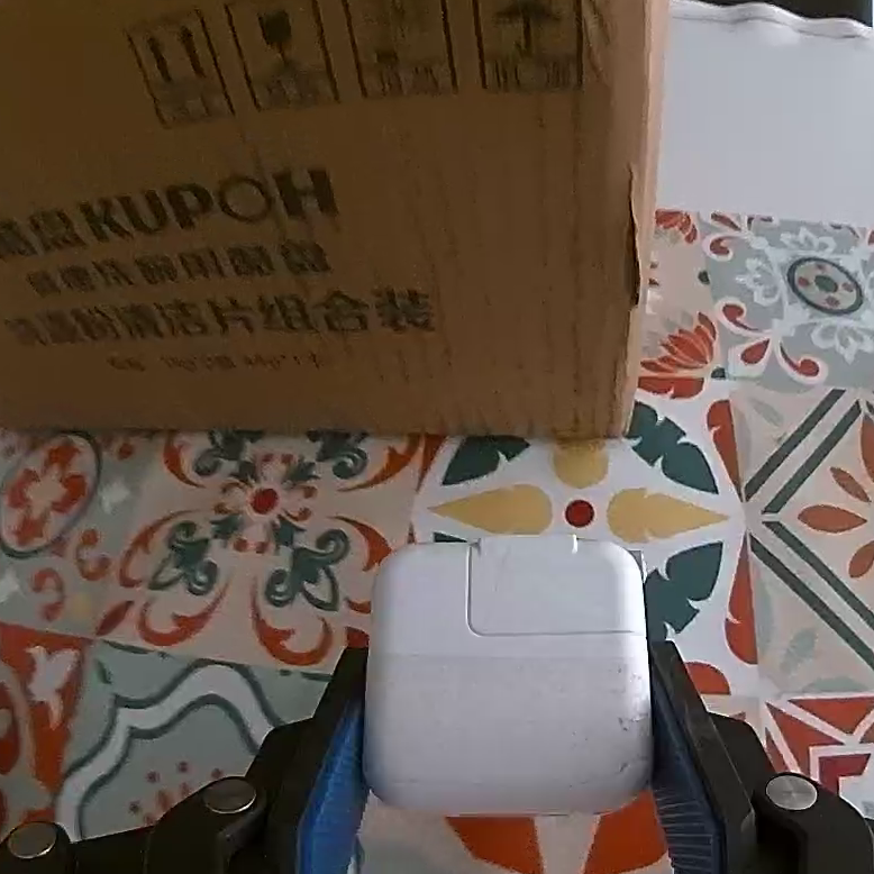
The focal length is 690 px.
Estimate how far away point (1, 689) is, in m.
0.166
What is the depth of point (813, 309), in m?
0.223
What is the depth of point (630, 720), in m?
0.100
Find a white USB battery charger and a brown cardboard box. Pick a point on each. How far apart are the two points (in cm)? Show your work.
White USB battery charger: at (504, 672), depth ≈ 10.3 cm
Brown cardboard box: at (305, 144), depth ≈ 11.6 cm
Gap across the image ≈ 10.0 cm
Depth gap = 11.6 - 10.3 = 1.3 cm
Total distance = sqrt(gap across the image^2 + depth gap^2) = sqrt(10.0^2 + 1.3^2) = 10.1 cm
